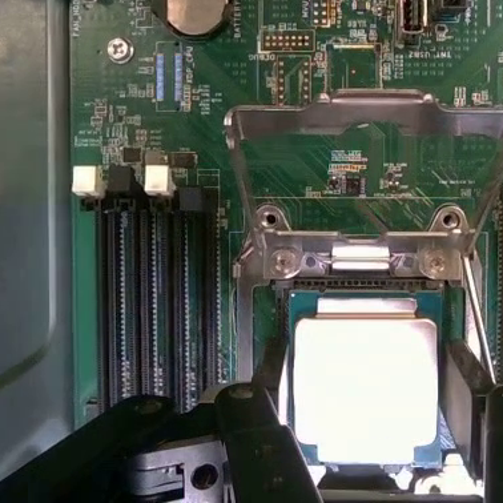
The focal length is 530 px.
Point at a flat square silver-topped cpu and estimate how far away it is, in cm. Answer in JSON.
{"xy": [363, 398], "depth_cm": 14.6}
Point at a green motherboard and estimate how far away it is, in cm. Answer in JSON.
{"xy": [341, 164], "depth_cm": 16.3}
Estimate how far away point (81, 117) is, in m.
0.164
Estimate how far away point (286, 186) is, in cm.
16.3
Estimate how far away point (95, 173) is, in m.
0.146
